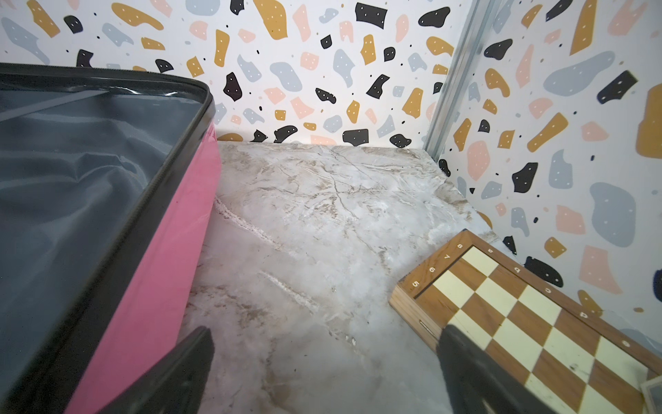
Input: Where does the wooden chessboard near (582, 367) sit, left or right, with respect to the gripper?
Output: right
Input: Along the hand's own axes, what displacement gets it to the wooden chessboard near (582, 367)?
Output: right 17.7 cm, down 7.7 cm, forward 3.6 cm
